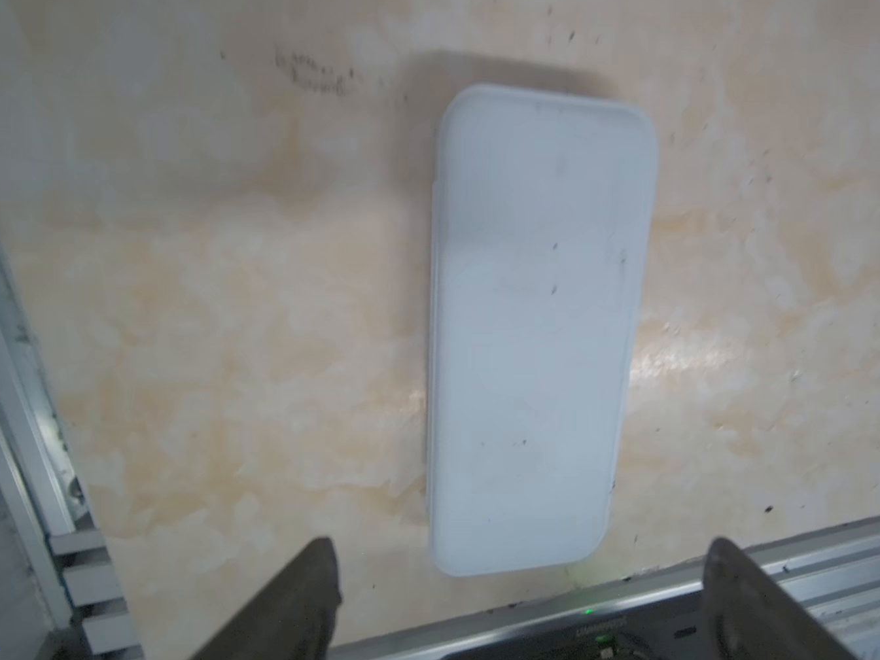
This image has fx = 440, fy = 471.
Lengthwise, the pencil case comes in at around 20.3 centimetres.
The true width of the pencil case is 9.0 centimetres.
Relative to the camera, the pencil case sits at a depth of 18.6 centimetres.
